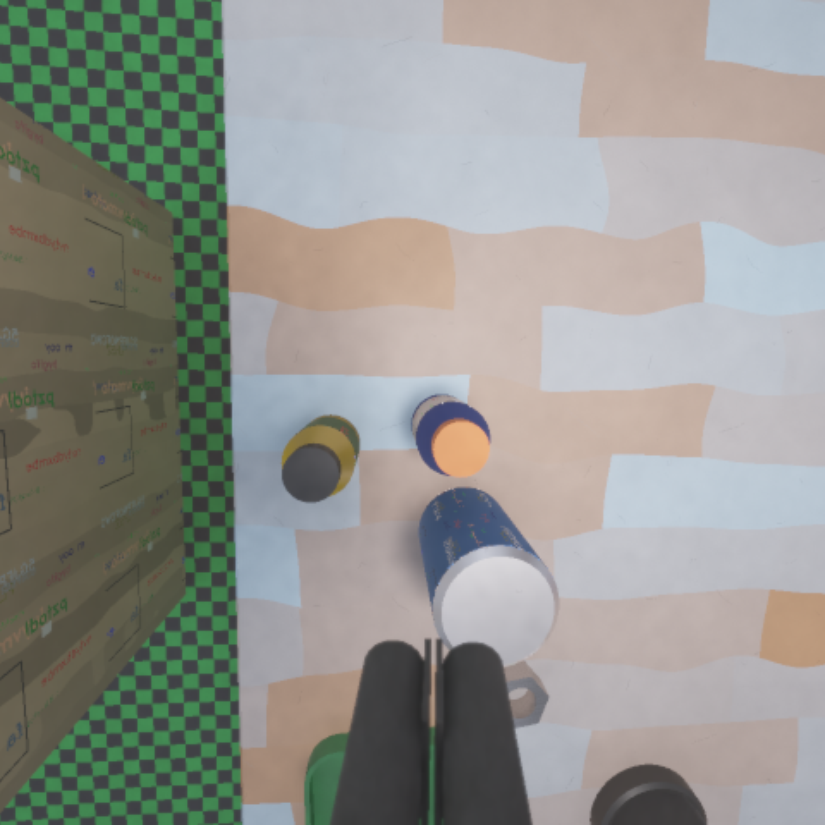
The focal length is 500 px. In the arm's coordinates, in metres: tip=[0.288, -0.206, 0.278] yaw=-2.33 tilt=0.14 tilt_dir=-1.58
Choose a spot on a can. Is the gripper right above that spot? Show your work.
Can: pixel (485, 576)
Going straight down, the gripper lands at: (399, 444)
Gap right in the image: about 0.041 m
Gap up in the image: about -0.046 m
Image right, in the arm's axes = (cos(yaw), sin(yaw)) = (cos(-2.33), sin(-2.33)) = (-0.688, -0.725)
Image up, in the arm's axes = (-sin(yaw), cos(yaw)) = (0.725, -0.688)
Move = gap right * image right + gap up * image up = 0.041 * (-0.688, -0.725) + (-0.046) * (0.725, -0.688) = (-0.062, 0.002) m
New position = tip + move = (0.288, -0.206) + (-0.062, 0.002) = (0.226, -0.204) m
Distance to move = sqrt((-0.062)^2 + 0.002^2) = 0.062 m
Lined up (within 0.02 m)? 0.062 >= 0.02, so no
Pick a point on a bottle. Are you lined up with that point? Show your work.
Bottle: pixel (451, 439)
Going straight down, the gripper lands at: (399, 444)
Gap right in the image: about 0.025 m
Gap up in the image: about 0.021 m
Image right, in the arm's axes = (cos(yaw), sin(yaw)) = (cos(-2.33), sin(-2.33)) = (-0.688, -0.725)
Image up, in the arm's axes = (-sin(yaw), cos(yaw)) = (0.725, -0.688)
Move = gap right * image right + gap up * image up = 0.025 * (-0.688, -0.725) + 0.021 * (0.725, -0.688) = (-0.002, -0.033) m
New position = tip + move = (0.288, -0.206) + (-0.002, -0.033) = (0.286, -0.239) m
Distance to move = sqrt((-0.002)^2 + (-0.033)^2) = 0.033 m
Lined up (within 0.02 m)? 0.033 >= 0.02, so no
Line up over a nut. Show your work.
Nut: pixel (530, 700)
Going straight down, the gripper lands at: (399, 444)
Gap right in the image: about 0.102 m
Gap up in the image: about -0.197 m
Image right, in the arm's axes = (cos(yaw), sin(yaw)) = (cos(-2.33), sin(-2.33)) = (-0.688, -0.725)
Image up, in the arm's axes = (-sin(yaw), cos(yaw)) = (0.725, -0.688)
Move = gap right * image right + gap up * image up = 0.102 * (-0.688, -0.725) + (-0.197) * (0.725, -0.688) = (-0.213, 0.062) m
New position = tip + move = (0.288, -0.206) + (-0.213, 0.062) = (0.075, -0.144) m
Distance to move = sqrt((-0.213)^2 + 0.062^2) = 0.222 m
Lined up already (within 0.02 m)? 0.222 >= 0.02, so no
